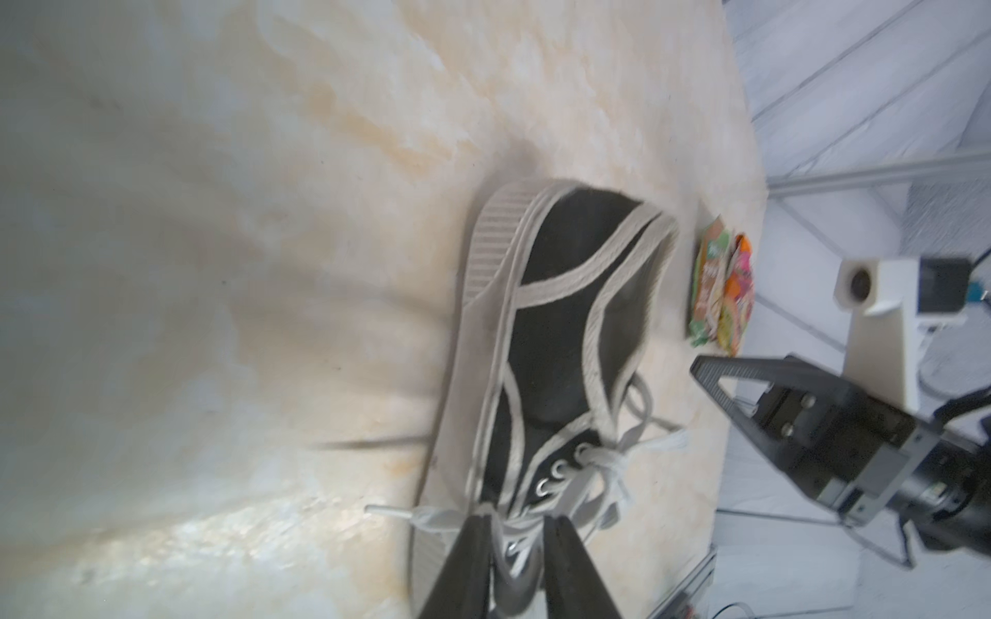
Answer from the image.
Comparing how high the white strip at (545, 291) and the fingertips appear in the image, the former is higher.
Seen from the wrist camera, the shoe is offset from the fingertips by 0.9 inches to the right.
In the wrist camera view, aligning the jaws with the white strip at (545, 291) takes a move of 0.6 inches to the right and 1.6 inches up.
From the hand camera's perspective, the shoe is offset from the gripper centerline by 2.1 inches up.
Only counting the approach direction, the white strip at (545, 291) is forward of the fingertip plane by 2.4 inches.
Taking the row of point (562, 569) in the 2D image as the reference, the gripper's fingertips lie above it.
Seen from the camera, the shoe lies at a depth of 5.3 inches.
